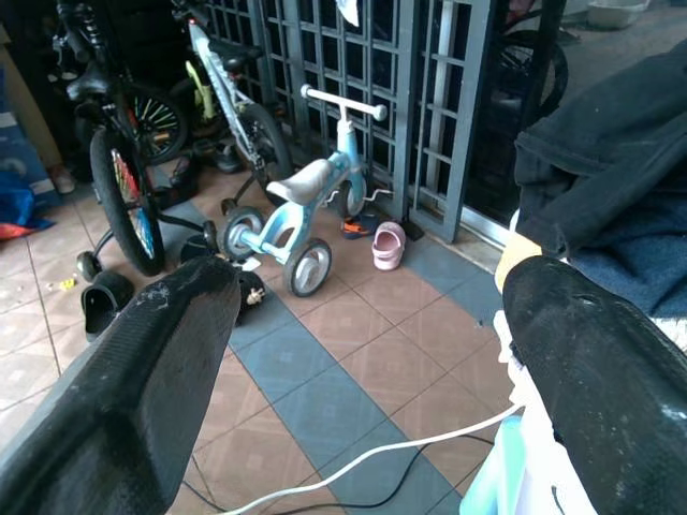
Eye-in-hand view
Depth to the tiled floor near (x=354, y=365), please. (Unit: centimeters) Reply in plain English.
Answer: About 109.6 centimeters from the camera.
Estimate depth: the small pink shoe near (x=386, y=244). (Unit: centimeters) Reply in plain English.
Answer: About 138.5 centimeters.
Of point (x=297, y=189) and point (x=598, y=412), which lies nearer to the camera? Reply in plain English.
Answer: Point (x=598, y=412), by the look of it.
Checking: how far is point (x=404, y=361) from my camera right now? (Unit: centimeters) Reply in plain English.
Answer: 110.1 centimeters from the camera.
